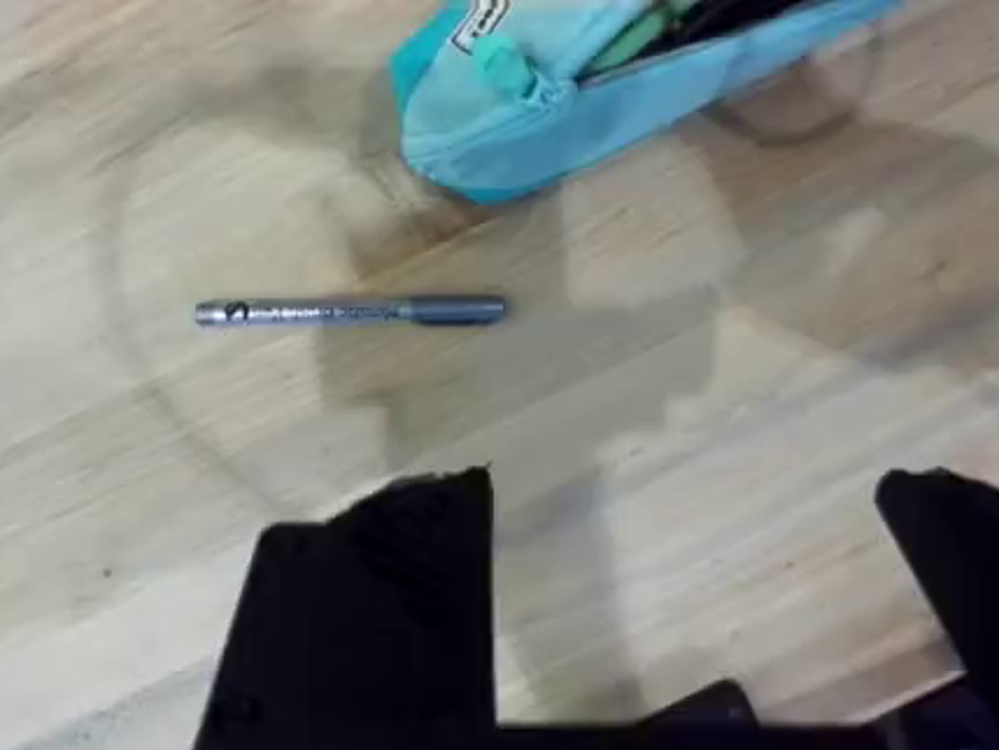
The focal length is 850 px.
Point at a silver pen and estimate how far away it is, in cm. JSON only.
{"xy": [350, 313], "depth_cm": 39.7}
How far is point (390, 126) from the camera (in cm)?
38.4
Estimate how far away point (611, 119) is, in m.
0.331
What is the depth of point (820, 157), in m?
0.415
